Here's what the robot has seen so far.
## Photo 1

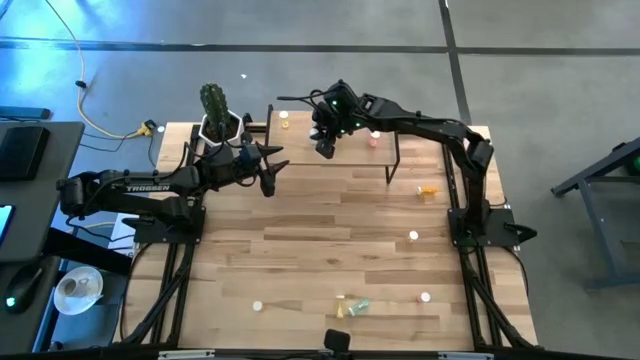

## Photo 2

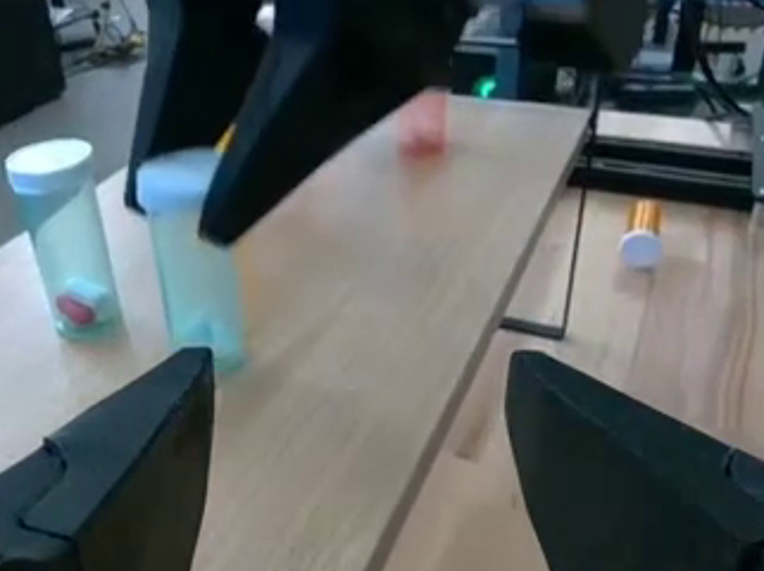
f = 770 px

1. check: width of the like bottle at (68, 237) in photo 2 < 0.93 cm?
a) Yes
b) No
b
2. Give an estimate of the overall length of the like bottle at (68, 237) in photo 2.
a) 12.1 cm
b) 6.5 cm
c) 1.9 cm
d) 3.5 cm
b
